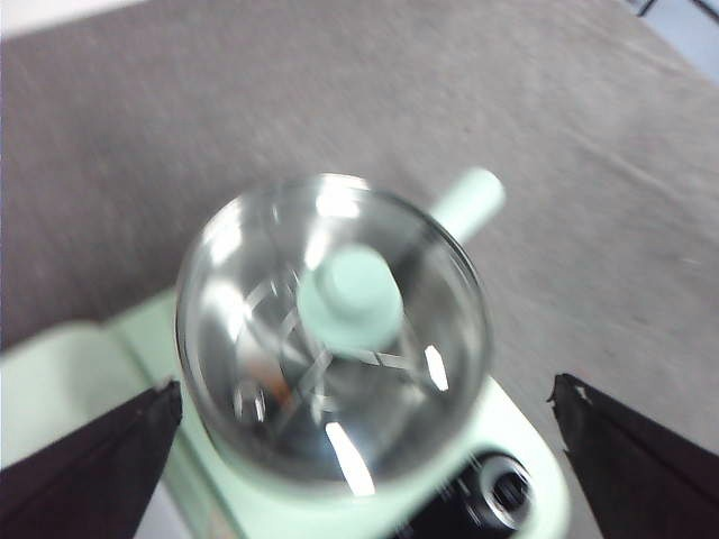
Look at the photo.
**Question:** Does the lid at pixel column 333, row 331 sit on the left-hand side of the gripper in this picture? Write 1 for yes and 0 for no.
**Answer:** 1

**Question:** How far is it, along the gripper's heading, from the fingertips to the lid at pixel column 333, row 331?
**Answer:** 3.8 inches

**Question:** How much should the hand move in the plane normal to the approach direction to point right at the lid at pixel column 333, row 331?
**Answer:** 0.6 inches left and 1.3 inches down

